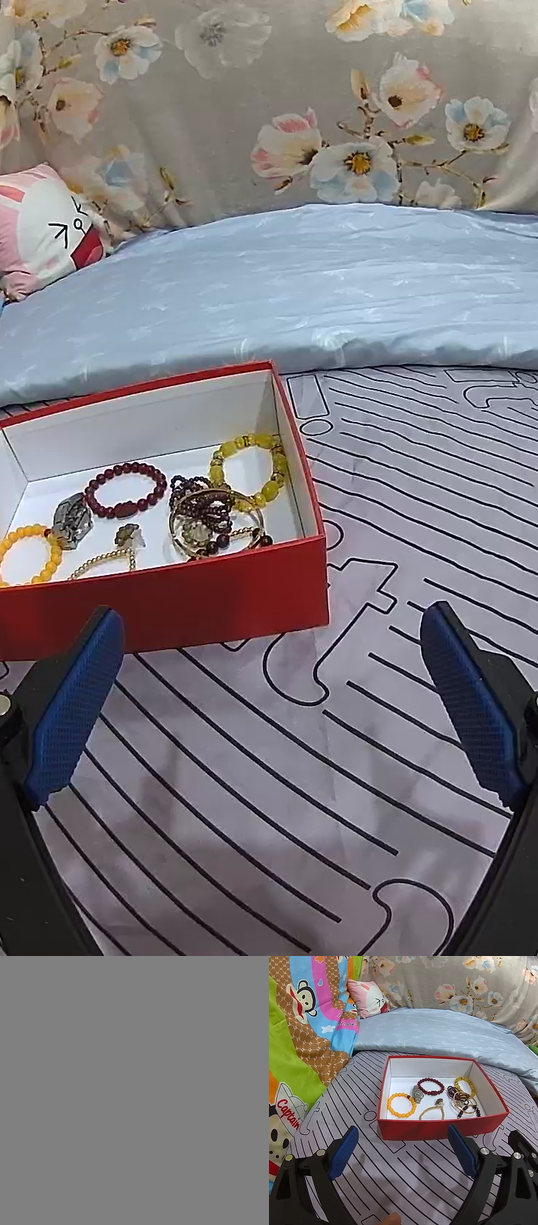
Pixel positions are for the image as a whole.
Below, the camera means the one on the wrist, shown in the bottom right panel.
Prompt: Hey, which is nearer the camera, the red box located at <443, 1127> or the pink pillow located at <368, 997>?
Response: the red box

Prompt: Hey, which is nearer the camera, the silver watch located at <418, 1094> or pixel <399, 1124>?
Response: pixel <399, 1124>

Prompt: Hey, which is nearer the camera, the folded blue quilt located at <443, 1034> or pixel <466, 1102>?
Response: pixel <466, 1102>

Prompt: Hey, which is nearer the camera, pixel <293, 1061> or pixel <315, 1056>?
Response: pixel <293, 1061>

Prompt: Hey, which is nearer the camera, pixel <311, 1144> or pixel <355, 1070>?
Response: pixel <311, 1144>

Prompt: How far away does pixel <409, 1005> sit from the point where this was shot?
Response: 97.3 cm

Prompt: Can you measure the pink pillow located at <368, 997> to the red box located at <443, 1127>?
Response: 95.6 cm

